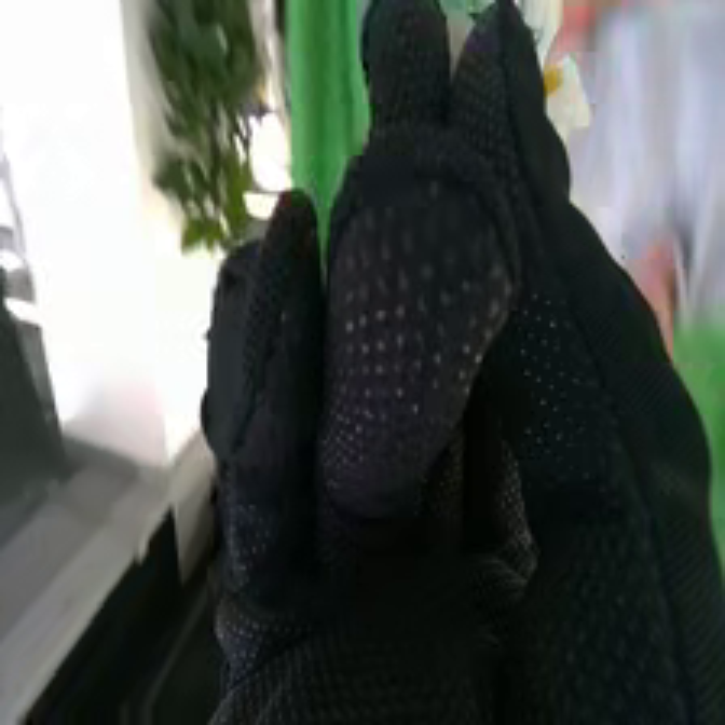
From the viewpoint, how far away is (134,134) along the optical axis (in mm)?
1516

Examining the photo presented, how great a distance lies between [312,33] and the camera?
106.9cm

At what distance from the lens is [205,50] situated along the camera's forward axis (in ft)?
5.18

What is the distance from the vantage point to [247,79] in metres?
1.65

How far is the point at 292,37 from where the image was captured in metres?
1.07

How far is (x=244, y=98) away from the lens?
65.81 inches

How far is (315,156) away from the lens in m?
1.18

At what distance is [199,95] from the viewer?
1.63m

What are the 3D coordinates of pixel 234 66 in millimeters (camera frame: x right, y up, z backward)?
(-587, 736, -1625)

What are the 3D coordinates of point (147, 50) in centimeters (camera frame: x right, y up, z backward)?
(-91.5, 72.8, -151.6)

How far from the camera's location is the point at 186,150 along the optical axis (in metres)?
1.68

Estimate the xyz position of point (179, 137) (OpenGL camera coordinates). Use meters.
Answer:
(-0.851, 0.570, -1.660)
